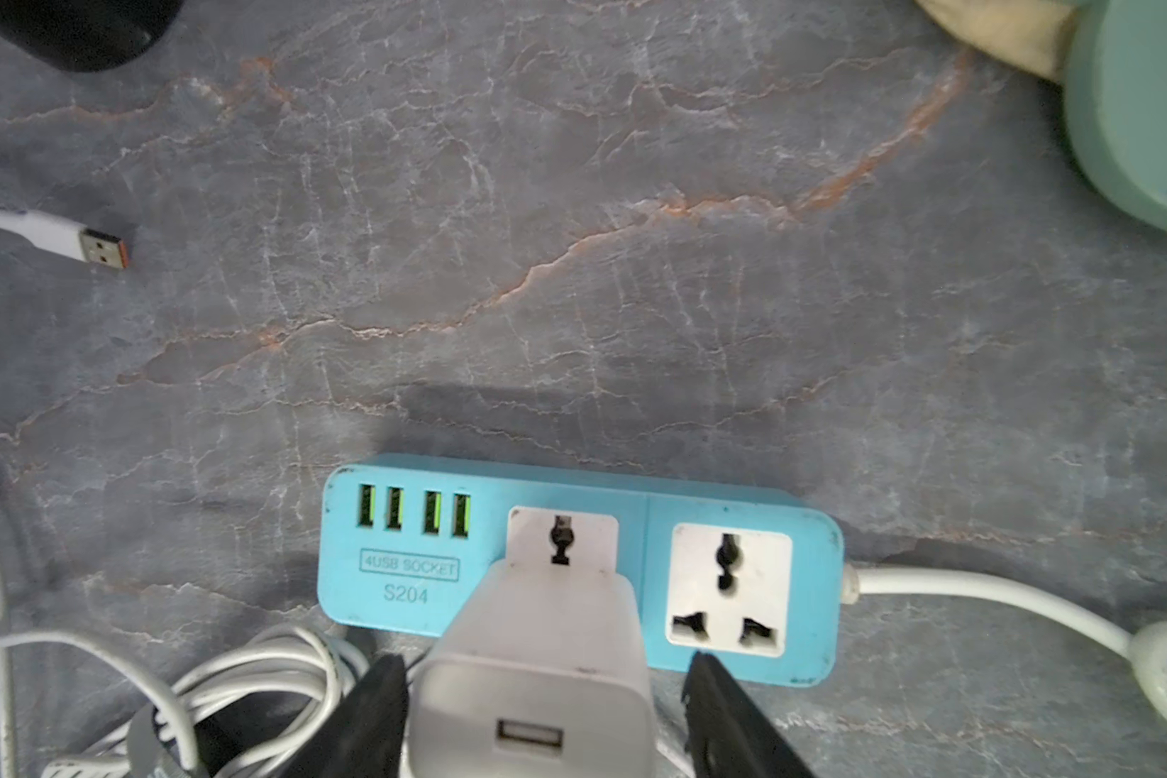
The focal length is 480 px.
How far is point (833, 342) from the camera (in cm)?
16.3
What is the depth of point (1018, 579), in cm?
15.7
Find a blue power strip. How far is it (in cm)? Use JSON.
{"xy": [417, 512], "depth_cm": 15.0}
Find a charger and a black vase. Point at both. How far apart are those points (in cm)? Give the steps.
Charger: pixel (531, 735), depth ≈ 8.3 cm
Black vase: pixel (76, 33), depth ≈ 17.9 cm
Gap in the image plane ≈ 25.3 cm
Depth gap = 17.9 - 8.3 = 9.6 cm
Total distance = √(gap in the image plane² + depth gap²) = √(25.3² + 9.6²) = 27.1 cm
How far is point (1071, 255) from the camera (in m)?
0.154
